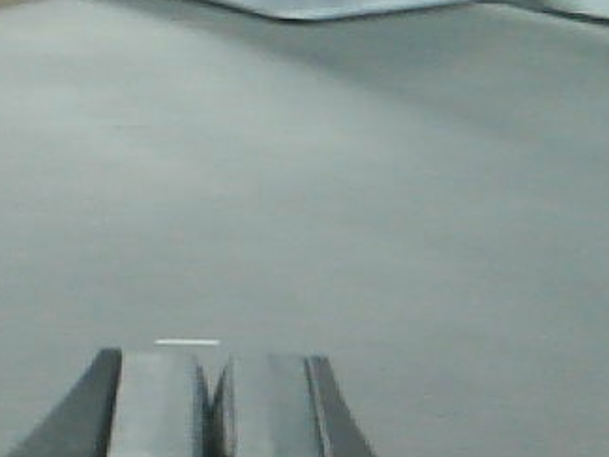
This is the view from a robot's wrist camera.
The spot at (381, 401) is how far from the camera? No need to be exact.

35 cm

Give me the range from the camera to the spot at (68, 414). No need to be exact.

10 cm

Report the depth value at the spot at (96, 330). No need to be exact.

37 cm

